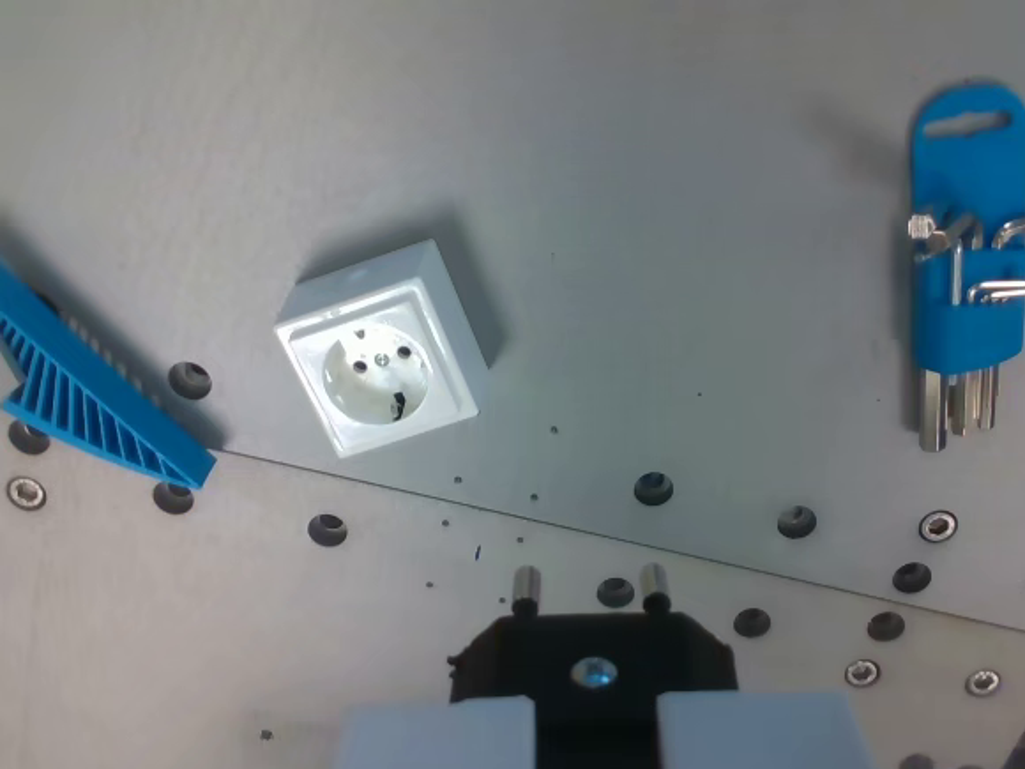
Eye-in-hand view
To fit around the white square plastic socket near (x=375, y=335), the fingers should spread 7.0 centimetres.
Measured from the camera, the white square plastic socket near (x=375, y=335) is 41.8 centimetres away.
